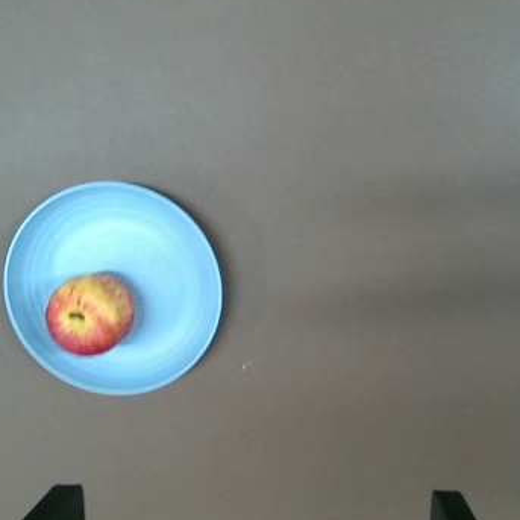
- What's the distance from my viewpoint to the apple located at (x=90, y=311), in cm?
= 49.8
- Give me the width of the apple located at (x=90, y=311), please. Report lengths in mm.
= 75
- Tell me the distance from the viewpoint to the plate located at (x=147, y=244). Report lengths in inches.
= 21.6
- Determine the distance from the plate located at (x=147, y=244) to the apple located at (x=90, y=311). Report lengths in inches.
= 3.4
